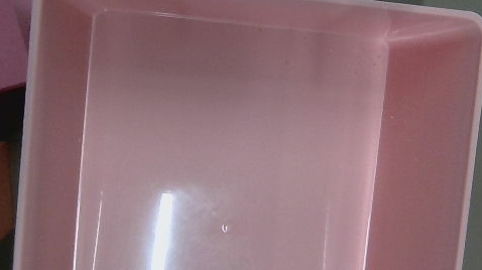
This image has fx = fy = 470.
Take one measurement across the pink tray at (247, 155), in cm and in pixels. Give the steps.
Actual span ≈ 24.9 cm
Edges: (24, 146), (471, 178)
Span in pixels = √((471 - 24)² + (178 - 146)²) = 448 px
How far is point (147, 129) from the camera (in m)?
0.34
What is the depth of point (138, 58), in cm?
33.7
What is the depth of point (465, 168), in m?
0.27
